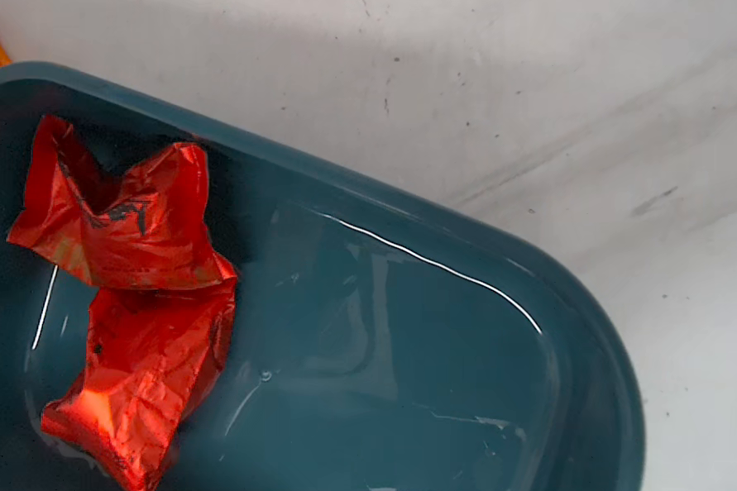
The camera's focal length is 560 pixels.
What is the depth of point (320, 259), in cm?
21.7
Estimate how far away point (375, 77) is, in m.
0.217
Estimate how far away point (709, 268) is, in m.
0.187
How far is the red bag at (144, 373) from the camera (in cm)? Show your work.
Real size ≈ 4.4 cm
Endpoints: (87, 342), (199, 402)
Size in pixels = √((199 − 87)² + (402 − 342)²) = 127 px
Distance from the camera = focal length × real size / size in pixels = 560 × 4.4 / 127 = 19.4 cm
